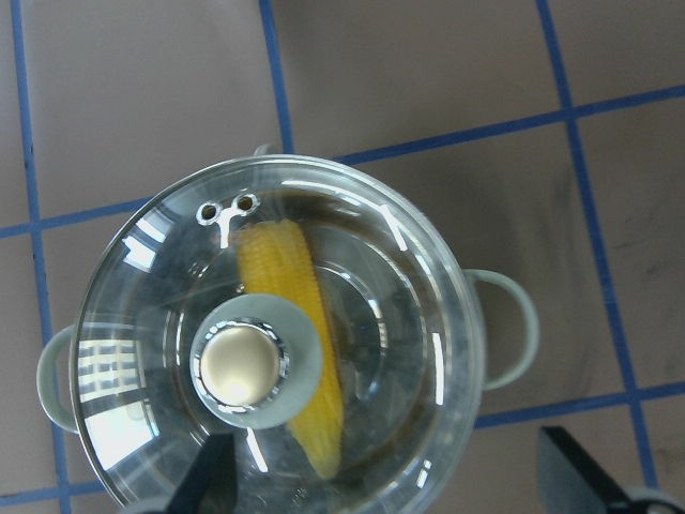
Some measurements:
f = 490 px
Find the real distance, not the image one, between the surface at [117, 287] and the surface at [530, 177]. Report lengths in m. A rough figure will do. Estimated: 0.32 meters.
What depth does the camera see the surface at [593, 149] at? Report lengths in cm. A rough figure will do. About 41 centimeters.
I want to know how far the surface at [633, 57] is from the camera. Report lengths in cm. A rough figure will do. It's roughly 41 centimeters from the lens.
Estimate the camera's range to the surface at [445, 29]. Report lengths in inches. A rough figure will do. 17 inches from the camera.
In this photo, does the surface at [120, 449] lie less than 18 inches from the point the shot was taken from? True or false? true
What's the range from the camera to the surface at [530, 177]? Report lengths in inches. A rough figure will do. Maybe 16 inches.
